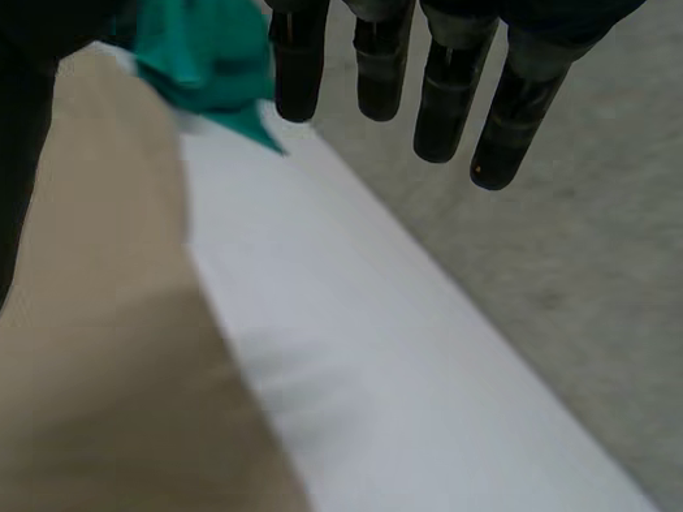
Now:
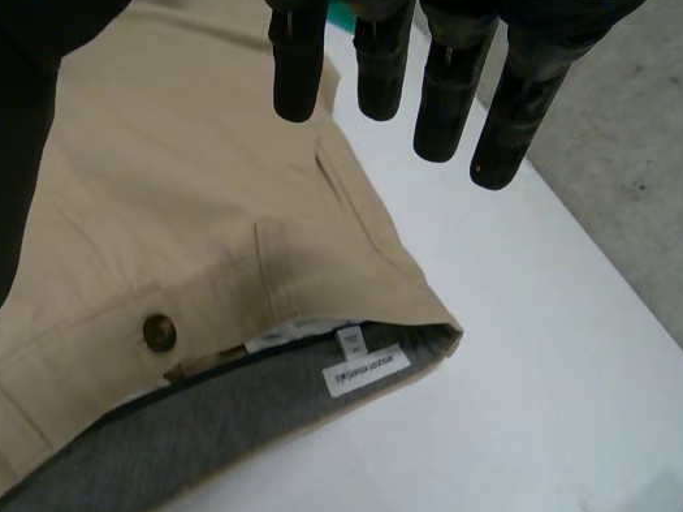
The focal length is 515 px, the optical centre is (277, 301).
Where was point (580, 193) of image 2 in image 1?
[472, 304]
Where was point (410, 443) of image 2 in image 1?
out of view
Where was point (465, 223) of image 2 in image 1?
[357, 344]
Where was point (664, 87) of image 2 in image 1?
[535, 203]
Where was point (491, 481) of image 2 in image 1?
out of view
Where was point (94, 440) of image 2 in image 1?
out of view
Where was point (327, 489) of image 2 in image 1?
out of view
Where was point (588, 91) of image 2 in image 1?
[468, 205]
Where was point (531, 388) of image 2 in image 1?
out of view
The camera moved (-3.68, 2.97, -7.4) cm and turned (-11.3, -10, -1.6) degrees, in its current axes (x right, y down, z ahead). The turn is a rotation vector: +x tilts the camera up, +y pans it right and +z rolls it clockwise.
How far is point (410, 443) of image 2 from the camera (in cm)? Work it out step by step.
In image 1: out of view, so can't triangulate
Estimated depth ~ 30.2 cm
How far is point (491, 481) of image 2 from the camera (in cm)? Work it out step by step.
In image 1: out of view, so can't triangulate
Estimated depth ~ 31.9 cm
